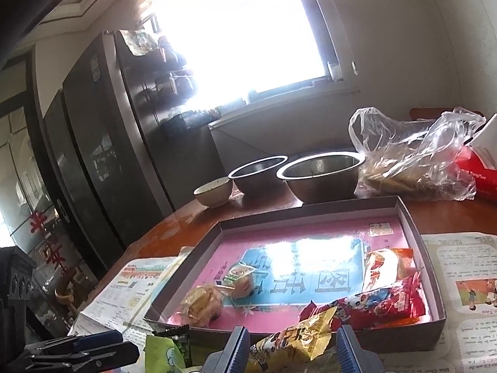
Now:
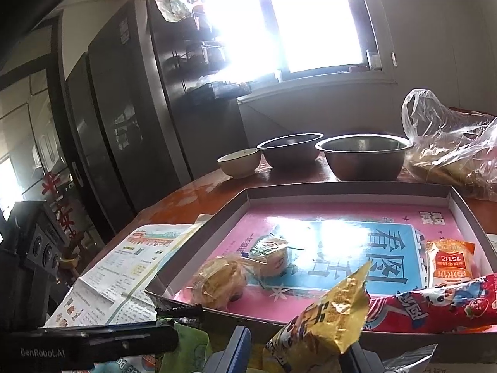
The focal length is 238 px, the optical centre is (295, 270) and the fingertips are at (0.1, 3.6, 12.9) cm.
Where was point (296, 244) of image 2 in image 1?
[262, 267]
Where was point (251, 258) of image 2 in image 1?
[223, 285]
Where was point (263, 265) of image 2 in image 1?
[233, 289]
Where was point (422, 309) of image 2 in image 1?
[346, 313]
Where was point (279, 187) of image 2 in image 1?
[247, 217]
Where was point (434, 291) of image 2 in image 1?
[354, 297]
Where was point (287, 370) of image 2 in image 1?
[264, 368]
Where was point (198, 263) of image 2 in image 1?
[184, 291]
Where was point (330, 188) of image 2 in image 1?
[290, 213]
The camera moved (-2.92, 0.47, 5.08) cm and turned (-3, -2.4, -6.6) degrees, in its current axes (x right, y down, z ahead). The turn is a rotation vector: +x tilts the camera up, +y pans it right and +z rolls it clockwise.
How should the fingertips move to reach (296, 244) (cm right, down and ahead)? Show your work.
Match in image 1: (262, 267)
Lens distortion: small
Corrected for the turn = (262, 267) rotated by (3, 2.4, 6.6) degrees = (273, 251)
Disparity in x = 273 − 296 = -23 px
Pixels from centre = 273 − 295 = -22 px
Depth = (focal length × move right − pixels from centre × move ahead) / disparity = (238 × (-2.92) − (-22) × 5.08) / (-23) = (-694.96 − (-111.76)) / (-23) = -583.2 / (-23) = 25.4 cm
Right of the camera = (x − centre x) × depth / focal length = (296 − 295) × 25.4 / 238 = 0.1 cm
Down from the camera = (y − centre y) × depth / focal length = (244 − 270) × 25.4 / 238 = -2.8 cm
From the fingertips = (right, down, depth) − fingertips = (0.1, -2.8, 25.4) − (0.1, 3.6, 12.9) = (0.0, -6.4, 12.5) cm
Between the fingers? no
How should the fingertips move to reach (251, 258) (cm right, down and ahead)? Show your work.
Match in image 1: (223, 285)
Lens distortion: too large to triangulate
Depth ≈ 20.3 cm
Right of the camera = (x − centre x) × depth / focal length = (251 − 295) × 20.3 / 238 = -3.8 cm
Down from the camera = (y − centre y) × depth / focal length = (258 − 270) × 20.3 / 238 = -1.0 cm
From the fingertips = (right, down, depth) − fingertips = (-3.8, -1.0, 20.3) − (0.1, 3.6, 12.9) = (-3.9, -4.6, 7.4) cm
Between the fingers? no
